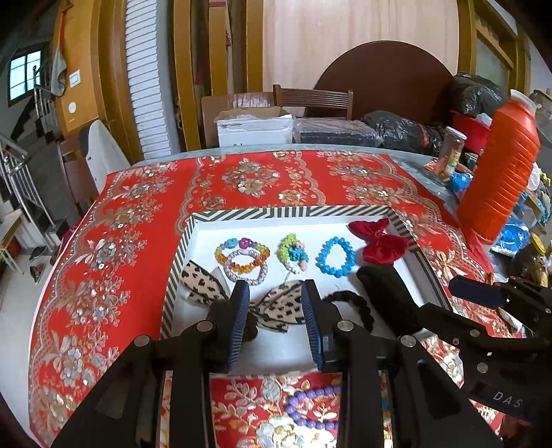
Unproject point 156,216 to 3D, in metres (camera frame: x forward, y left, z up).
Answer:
(0.362, 0.231, 0.029)

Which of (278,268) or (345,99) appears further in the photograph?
(345,99)

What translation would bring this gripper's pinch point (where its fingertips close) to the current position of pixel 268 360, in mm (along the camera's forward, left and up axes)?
(58, 8, -97)

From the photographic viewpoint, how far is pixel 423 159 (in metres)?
0.639

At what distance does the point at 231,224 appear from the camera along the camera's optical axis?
1.053 ft

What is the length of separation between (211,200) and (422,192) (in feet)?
1.635

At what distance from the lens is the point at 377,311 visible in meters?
0.220

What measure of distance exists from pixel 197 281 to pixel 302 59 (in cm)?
118.2

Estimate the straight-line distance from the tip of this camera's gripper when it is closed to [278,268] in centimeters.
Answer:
14.7

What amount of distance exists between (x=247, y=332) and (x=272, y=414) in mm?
91

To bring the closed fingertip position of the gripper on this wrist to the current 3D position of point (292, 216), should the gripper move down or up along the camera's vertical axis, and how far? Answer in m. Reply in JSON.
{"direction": "up", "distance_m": 0.058}

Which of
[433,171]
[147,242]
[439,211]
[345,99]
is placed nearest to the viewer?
[147,242]

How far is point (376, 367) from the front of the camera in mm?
53

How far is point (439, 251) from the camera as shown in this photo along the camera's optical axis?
0.300 metres

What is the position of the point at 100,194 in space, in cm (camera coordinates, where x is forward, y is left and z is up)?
(43.6, 49.3, 10.3)

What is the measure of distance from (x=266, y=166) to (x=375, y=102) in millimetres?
955

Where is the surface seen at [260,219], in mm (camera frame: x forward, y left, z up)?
(322, 24, 19)

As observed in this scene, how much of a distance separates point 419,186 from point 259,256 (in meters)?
0.454

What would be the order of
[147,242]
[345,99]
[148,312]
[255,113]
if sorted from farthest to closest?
[345,99] > [255,113] > [147,242] > [148,312]

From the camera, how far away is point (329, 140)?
2.185ft

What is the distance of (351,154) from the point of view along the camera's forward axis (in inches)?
22.22

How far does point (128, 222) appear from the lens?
0.348 metres

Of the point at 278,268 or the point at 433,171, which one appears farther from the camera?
the point at 433,171

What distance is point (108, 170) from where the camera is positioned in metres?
0.770

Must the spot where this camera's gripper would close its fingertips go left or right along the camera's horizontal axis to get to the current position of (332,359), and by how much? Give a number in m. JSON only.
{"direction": "right", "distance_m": 0.020}

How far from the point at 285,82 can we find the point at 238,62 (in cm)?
28.3
